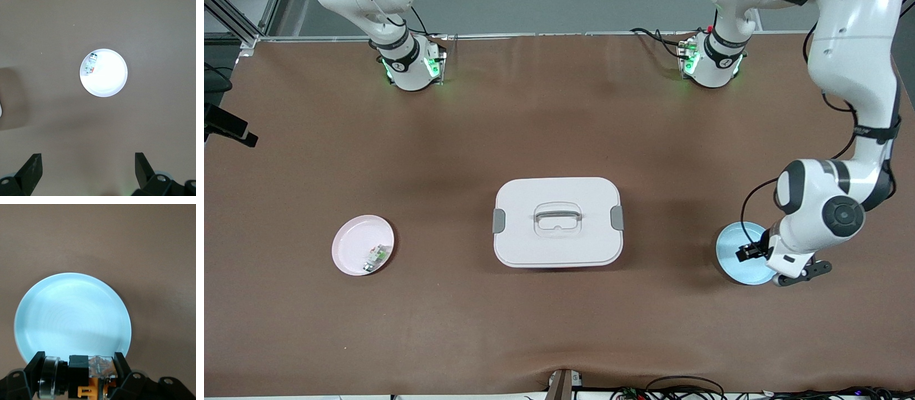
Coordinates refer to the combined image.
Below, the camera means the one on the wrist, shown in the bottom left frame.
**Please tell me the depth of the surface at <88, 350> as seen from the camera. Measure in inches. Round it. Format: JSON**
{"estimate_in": 10}

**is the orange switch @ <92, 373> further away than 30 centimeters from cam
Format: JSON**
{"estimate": false}

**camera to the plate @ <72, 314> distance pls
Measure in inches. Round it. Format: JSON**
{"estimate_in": 10}

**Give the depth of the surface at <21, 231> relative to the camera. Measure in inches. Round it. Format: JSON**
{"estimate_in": 9}

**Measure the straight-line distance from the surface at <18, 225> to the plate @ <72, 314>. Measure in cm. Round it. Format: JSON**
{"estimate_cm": 16}

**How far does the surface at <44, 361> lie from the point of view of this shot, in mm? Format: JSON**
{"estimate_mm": 132}

